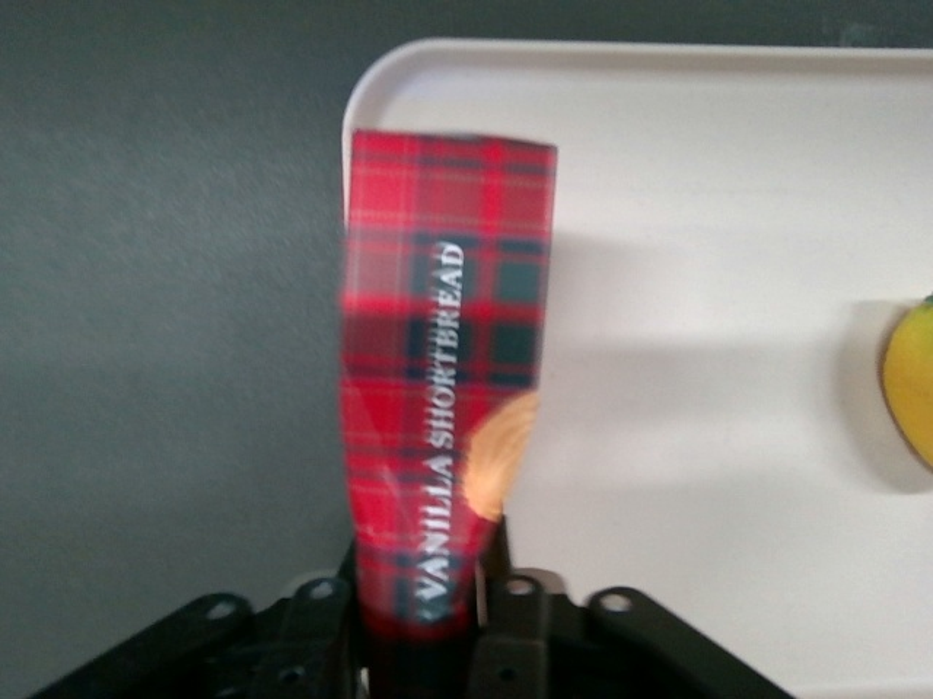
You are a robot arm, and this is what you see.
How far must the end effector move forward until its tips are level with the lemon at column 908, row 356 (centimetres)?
5.6
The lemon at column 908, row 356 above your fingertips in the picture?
yes
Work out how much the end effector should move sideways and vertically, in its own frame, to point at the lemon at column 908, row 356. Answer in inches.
right 7.0; up 1.7
